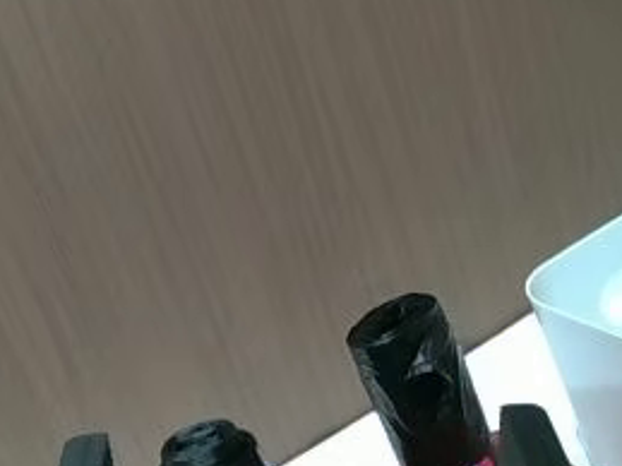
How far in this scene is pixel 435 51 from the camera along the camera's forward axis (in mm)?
618

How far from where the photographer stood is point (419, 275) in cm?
64.9

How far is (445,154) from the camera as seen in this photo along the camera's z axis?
2.094 ft

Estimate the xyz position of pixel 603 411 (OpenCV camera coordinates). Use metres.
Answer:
(0.144, 0.087, 0.481)

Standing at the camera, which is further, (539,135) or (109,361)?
(539,135)

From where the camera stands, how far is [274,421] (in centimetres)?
61.8

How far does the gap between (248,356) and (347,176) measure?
12.9 cm

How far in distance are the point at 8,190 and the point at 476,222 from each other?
31.9 cm

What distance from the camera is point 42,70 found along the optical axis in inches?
19.80

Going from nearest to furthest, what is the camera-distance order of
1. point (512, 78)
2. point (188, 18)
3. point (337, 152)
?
1. point (188, 18)
2. point (337, 152)
3. point (512, 78)

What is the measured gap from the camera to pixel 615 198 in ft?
2.36

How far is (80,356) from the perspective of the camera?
54.7 centimetres

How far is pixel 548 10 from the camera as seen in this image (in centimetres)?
65.3

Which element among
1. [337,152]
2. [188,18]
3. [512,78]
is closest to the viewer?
[188,18]

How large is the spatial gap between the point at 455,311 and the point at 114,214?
0.845 feet

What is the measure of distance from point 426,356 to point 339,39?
257 millimetres

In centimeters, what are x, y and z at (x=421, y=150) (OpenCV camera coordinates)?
(7.3, -5.6, 62.8)

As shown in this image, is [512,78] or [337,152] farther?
[512,78]

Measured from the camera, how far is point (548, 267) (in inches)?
20.01

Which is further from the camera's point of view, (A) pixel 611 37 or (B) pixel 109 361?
(A) pixel 611 37

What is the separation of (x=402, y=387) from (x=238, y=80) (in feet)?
0.78

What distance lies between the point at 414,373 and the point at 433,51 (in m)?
0.29

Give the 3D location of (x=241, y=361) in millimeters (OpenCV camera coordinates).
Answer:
(-44, 79, 598)
